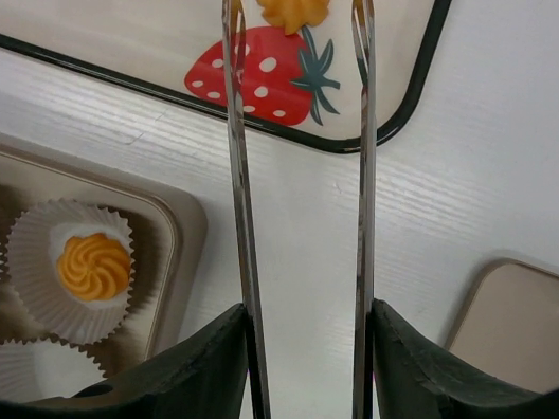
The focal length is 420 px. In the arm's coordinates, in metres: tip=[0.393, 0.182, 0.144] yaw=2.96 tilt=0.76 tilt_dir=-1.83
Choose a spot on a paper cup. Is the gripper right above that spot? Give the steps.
Paper cup: at (41, 232)
Going straight down, the gripper lands at: (304, 267)
Error right in the picture ≈ -0.149 m
Error up in the picture ≈ 0.026 m
Picture right, in the arm's axes = (cos(yaw), sin(yaw)) = (cos(2.96), sin(2.96)) = (-0.984, 0.181)
Picture up, in the arm's axes = (-sin(yaw), cos(yaw)) = (-0.181, -0.984)
Move = error right * picture right + error up * picture up = -0.149 * (-0.984, 0.181) + 0.026 * (-0.181, -0.984) = (0.142, -0.053) m
Target = tip + move = (0.393, 0.182) + (0.142, -0.053) = (0.535, 0.129) m
Distance to move = sqrt(0.142^2 + (-0.053)^2) = 0.152 m
Lined up (within 0.02 m)? 0.152 >= 0.02, so no
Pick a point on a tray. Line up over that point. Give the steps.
Tray: at (138, 44)
Going straight down, the gripper lands at: (304, 267)
Error right in the picture ≈ -0.090 m
Error up in the picture ≈ 0.130 m
Picture right, in the arm's axes = (cos(yaw), sin(yaw)) = (cos(2.96), sin(2.96)) = (-0.984, 0.181)
Picture up, in the arm's axes = (-sin(yaw), cos(yaw)) = (-0.181, -0.984)
Move = error right * picture right + error up * picture up = -0.090 * (-0.984, 0.181) + 0.130 * (-0.181, -0.984) = (0.065, -0.144) m
Target = tip + move = (0.393, 0.182) + (0.065, -0.144) = (0.458, 0.038) m
Distance to move = sqrt(0.065^2 + (-0.144)^2) = 0.158 m
Already lined up (within 0.02 m)? 0.158 >= 0.02, so no
